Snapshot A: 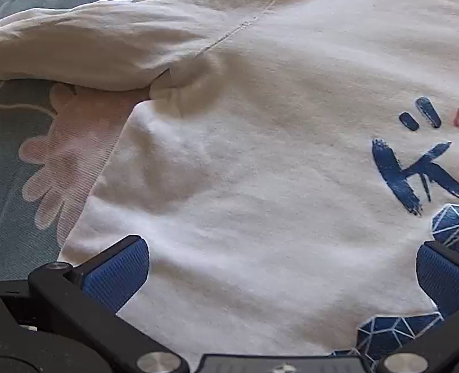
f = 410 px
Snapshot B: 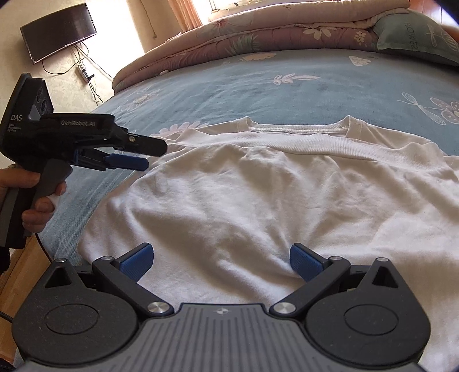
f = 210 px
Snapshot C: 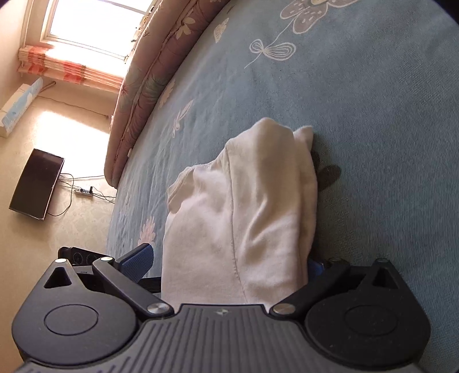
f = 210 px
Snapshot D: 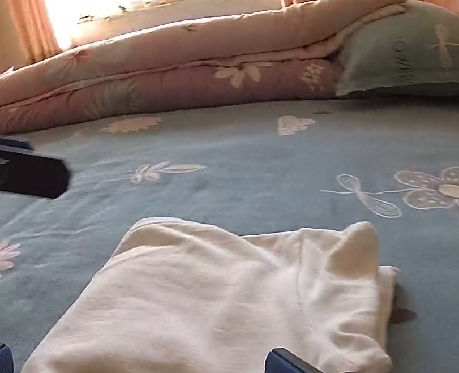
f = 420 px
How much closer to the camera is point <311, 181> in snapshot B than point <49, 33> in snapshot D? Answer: 2.336 metres
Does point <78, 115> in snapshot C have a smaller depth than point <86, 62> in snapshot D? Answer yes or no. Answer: no
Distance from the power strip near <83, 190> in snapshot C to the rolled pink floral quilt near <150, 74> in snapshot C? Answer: about 1.619 metres
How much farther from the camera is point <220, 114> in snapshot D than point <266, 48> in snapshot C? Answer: 0.705 metres
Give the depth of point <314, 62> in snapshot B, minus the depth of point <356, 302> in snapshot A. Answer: 0.334 metres
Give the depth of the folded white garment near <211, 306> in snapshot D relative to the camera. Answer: about 0.258 metres
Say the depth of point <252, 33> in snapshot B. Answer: about 0.748 metres
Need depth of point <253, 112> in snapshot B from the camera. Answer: about 0.347 metres
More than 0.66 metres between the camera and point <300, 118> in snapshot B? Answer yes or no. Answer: no
